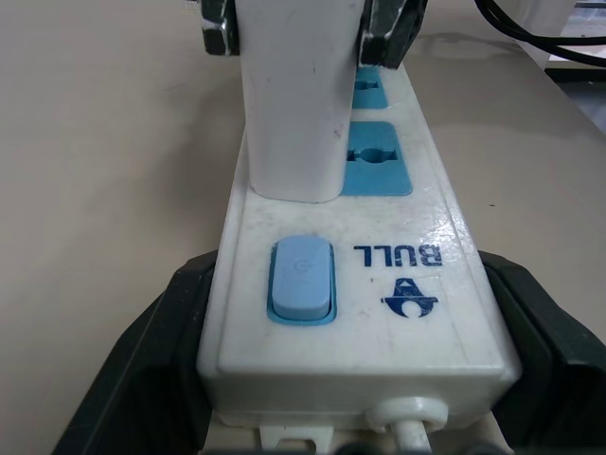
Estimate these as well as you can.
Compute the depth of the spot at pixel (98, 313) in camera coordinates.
Depth: 3.5 in.

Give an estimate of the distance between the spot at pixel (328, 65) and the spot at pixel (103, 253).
3.1 in or so.

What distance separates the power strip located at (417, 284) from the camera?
Roughly 2.9 in from the viewpoint.

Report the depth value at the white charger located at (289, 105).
It's about 2.8 in away.

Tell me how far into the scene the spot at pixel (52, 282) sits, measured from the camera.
That's 3.8 in.

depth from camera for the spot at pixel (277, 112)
2.9 in.

